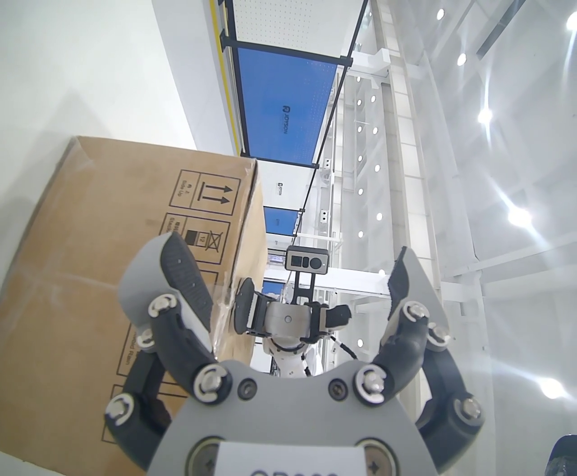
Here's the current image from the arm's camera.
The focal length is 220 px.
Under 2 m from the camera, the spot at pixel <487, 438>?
Nope

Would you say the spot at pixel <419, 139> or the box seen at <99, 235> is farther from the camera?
The spot at pixel <419, 139>

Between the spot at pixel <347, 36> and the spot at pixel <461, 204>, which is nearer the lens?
The spot at pixel <347, 36>

